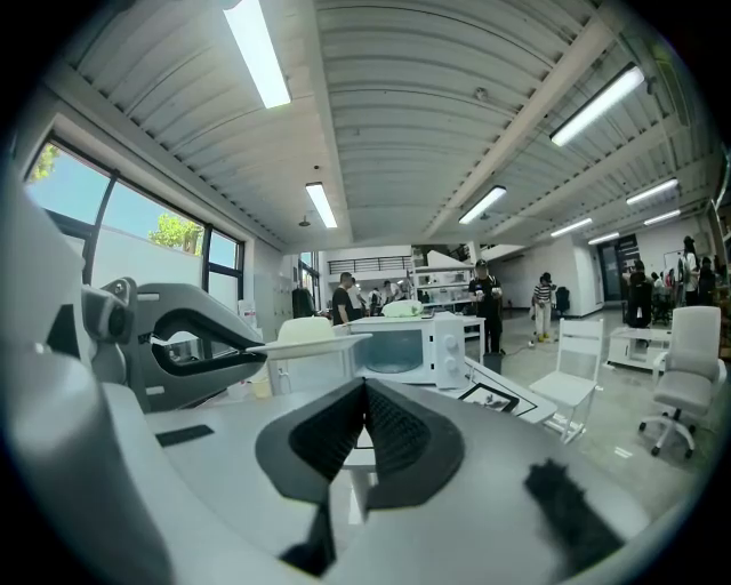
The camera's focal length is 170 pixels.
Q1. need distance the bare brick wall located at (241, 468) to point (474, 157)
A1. I'd need a view that shows the bare brick wall, and this one doesn't.

Q2. Please report the distance between the lens and the microwave.
A2. 0.62 metres

